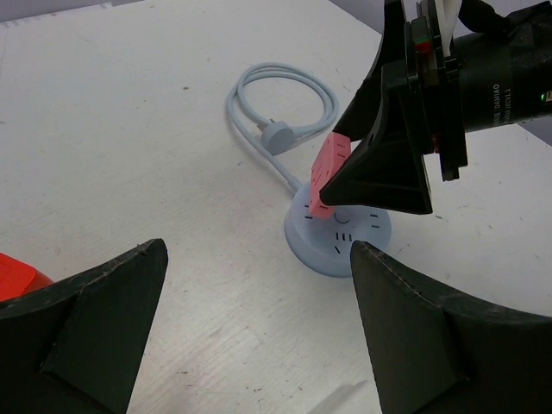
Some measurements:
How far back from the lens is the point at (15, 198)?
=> About 0.311 meters.
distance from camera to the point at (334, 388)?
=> About 0.266 meters.
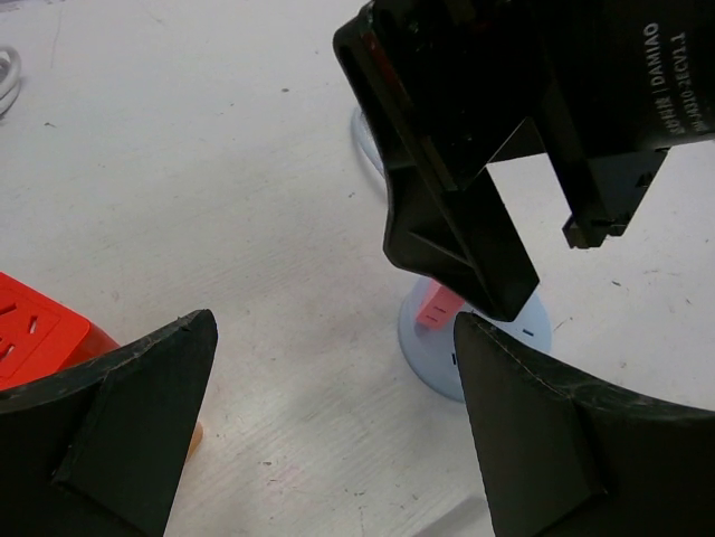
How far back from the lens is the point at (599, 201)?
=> About 0.125 meters.
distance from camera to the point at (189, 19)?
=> About 0.463 meters.
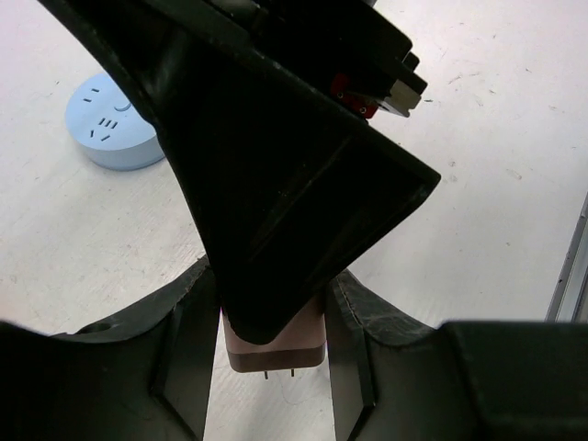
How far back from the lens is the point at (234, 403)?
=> About 0.235 meters.
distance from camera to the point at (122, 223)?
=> About 0.295 meters.
